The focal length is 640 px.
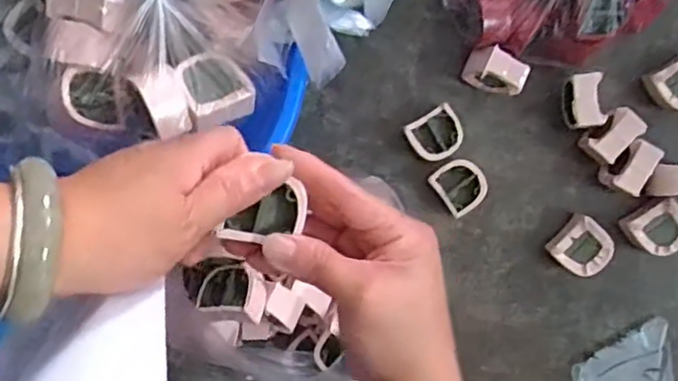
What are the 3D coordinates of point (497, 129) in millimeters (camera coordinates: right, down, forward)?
(145, -56, 586)

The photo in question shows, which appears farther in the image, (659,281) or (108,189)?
(659,281)

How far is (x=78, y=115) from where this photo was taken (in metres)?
0.41

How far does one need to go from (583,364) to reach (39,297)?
1.621 ft

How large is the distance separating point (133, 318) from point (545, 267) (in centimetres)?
41.4

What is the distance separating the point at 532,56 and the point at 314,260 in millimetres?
335

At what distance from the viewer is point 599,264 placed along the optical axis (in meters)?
0.56

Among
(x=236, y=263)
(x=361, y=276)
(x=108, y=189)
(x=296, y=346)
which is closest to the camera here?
(x=108, y=189)

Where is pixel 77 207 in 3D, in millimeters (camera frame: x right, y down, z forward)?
(-105, 7, 256)

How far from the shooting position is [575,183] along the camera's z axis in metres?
0.58

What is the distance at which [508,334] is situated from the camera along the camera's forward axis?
59.4 centimetres

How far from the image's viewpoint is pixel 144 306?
279 millimetres

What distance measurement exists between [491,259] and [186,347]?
0.28 m

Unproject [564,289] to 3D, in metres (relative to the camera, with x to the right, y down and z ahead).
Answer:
(0.211, 0.093, 0.598)

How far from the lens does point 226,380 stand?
0.60 meters

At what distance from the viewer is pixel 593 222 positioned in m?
0.56

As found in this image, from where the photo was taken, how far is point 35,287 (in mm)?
249

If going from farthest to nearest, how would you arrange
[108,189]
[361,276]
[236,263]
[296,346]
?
[296,346], [236,263], [361,276], [108,189]

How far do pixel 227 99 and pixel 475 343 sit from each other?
0.34 metres

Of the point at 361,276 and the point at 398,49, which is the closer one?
the point at 361,276

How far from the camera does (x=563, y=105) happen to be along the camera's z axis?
1.855 ft

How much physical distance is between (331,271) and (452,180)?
28.4cm

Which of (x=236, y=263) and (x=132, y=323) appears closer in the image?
(x=132, y=323)
